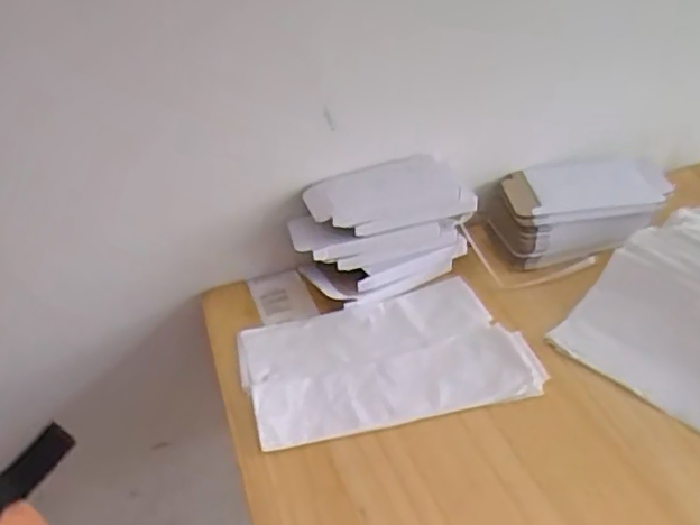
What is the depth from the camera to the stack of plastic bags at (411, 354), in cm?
66.2
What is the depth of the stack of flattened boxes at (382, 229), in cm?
75.9
